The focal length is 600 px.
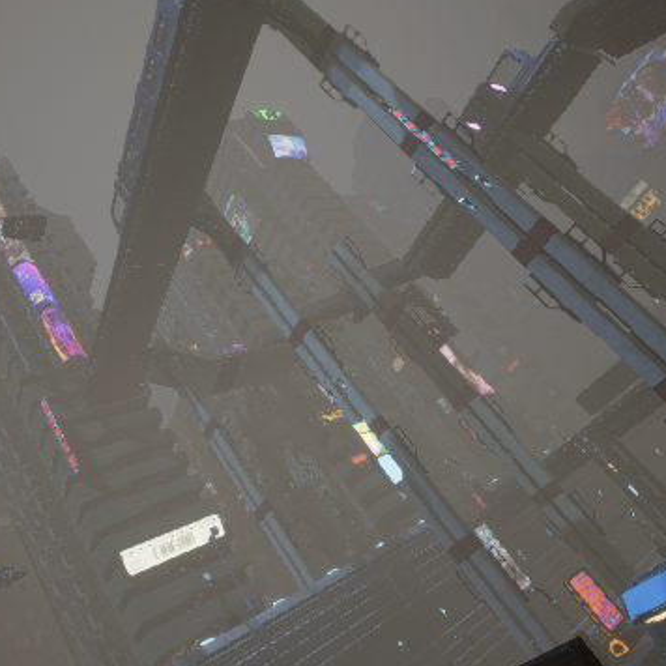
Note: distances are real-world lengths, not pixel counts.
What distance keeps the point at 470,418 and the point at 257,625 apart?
21973 mm

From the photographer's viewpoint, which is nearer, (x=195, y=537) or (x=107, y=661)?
(x=107, y=661)

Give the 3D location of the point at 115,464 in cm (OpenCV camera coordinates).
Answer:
(-2148, 1305, 5595)

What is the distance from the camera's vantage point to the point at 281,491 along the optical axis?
6635cm

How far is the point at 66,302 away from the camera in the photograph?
6684 centimetres

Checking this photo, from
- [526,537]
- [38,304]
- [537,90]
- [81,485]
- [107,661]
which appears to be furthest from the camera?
[38,304]

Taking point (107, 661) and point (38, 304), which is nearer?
point (107, 661)

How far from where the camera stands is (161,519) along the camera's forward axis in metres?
52.8

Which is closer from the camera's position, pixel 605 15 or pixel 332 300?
pixel 605 15

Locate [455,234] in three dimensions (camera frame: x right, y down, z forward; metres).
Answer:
(9.22, -7.28, 48.56)

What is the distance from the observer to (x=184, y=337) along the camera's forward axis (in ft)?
240

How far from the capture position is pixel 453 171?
33.5m

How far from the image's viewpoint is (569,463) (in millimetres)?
49469

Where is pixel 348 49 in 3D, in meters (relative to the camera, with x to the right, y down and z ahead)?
(0.69, -16.00, 36.65)

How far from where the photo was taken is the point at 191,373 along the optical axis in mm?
61217

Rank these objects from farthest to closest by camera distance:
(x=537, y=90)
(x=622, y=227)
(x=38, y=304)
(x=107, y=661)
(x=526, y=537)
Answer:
(x=38, y=304) > (x=526, y=537) > (x=107, y=661) > (x=537, y=90) > (x=622, y=227)

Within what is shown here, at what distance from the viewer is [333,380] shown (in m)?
40.1

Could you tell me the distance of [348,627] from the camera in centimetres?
4125

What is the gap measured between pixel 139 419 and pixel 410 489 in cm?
3338

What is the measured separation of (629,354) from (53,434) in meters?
48.0

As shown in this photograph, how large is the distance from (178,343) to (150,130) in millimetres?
40238

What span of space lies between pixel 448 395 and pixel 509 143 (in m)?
18.5

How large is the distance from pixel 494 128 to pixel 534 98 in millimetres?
2832
